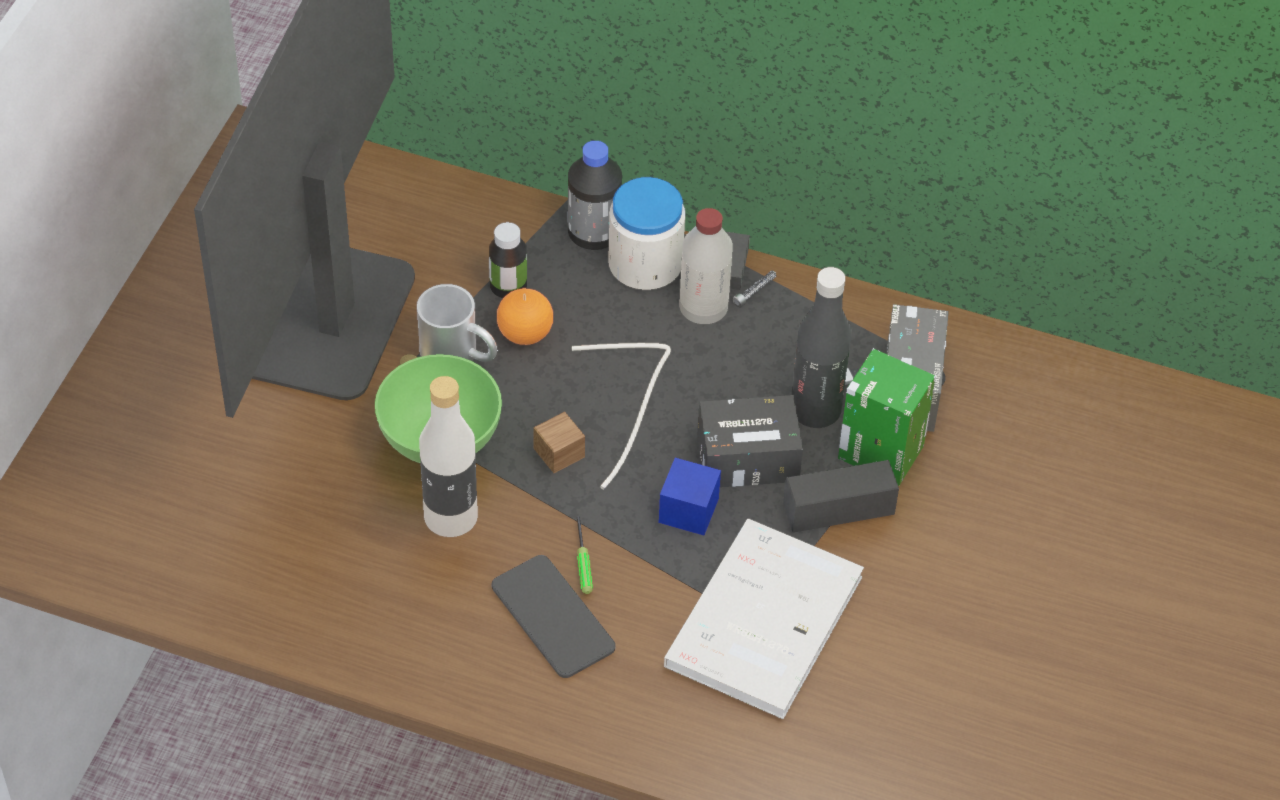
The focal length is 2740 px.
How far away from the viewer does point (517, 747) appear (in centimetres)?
289.6

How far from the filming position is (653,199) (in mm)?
3230

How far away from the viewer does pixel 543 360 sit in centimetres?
322.0

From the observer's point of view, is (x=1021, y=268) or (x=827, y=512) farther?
(x=1021, y=268)

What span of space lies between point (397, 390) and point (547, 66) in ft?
2.144

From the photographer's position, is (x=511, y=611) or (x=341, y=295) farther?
(x=341, y=295)

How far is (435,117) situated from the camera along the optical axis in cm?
376.5

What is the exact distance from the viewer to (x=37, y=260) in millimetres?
3024

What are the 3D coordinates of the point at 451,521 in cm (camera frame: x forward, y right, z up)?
(303.9, -20.9, -13.5)

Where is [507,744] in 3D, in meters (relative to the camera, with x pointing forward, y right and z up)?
(2.898, -0.140, -0.364)

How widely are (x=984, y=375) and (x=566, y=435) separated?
50.8cm

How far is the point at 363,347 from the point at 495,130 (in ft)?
2.043

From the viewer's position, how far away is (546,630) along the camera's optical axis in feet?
9.771

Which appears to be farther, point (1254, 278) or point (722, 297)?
point (1254, 278)

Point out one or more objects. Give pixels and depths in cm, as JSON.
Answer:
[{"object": "block", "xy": [689, 496], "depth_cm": 303.6}, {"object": "box", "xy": [750, 439], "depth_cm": 307.6}]

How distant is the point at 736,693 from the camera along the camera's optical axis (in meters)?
2.935

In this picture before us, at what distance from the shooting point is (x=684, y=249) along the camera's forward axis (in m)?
3.186

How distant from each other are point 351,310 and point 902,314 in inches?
25.59
